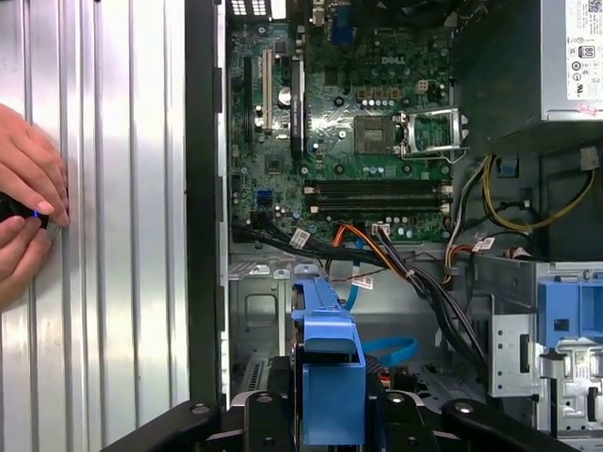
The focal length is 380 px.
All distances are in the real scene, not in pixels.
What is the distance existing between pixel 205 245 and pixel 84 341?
0.932 ft

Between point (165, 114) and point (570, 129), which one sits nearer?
point (570, 129)

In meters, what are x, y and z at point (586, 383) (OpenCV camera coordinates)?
(0.214, 0.115, 0.275)

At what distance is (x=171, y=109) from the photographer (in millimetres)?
430

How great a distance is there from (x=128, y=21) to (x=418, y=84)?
0.340 meters

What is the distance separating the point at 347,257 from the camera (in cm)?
35.8

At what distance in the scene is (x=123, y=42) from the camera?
0.429 meters

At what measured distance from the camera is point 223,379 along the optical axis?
264 millimetres

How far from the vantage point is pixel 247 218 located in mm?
410

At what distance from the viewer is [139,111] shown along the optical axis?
16.93 inches

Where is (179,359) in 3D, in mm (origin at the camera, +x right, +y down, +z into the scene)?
(-139, 150, 432)

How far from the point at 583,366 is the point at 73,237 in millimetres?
506

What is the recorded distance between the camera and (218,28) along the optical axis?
25.9 cm

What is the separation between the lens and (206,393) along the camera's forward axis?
257 millimetres

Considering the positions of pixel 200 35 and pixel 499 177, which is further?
pixel 499 177

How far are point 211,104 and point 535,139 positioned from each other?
285 mm

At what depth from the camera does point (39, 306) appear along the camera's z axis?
42.9cm

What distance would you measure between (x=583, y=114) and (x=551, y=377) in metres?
0.196

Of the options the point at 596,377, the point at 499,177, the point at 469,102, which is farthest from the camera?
the point at 499,177

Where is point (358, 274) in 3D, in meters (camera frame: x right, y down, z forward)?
(0.059, 0.044, 0.372)

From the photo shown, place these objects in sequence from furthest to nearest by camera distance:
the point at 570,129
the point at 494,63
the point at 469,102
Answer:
the point at 469,102, the point at 494,63, the point at 570,129

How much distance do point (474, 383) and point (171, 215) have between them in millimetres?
371

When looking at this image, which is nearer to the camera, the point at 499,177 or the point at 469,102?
the point at 469,102
